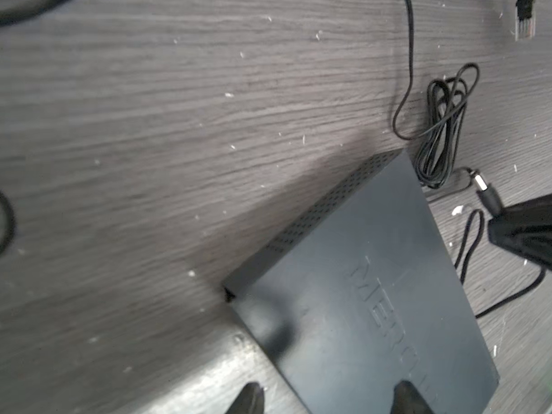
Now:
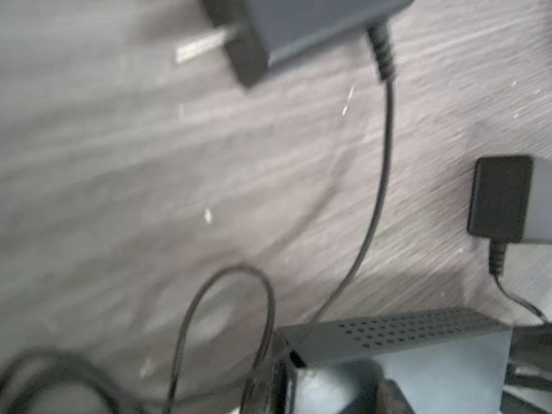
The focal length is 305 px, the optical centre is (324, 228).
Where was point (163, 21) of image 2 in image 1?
out of view
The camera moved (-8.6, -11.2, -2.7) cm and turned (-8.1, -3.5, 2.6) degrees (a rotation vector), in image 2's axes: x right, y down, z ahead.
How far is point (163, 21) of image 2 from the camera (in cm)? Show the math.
Match in image 1: out of view, so can't triangulate
Estimated depth ≈ 7.8 cm
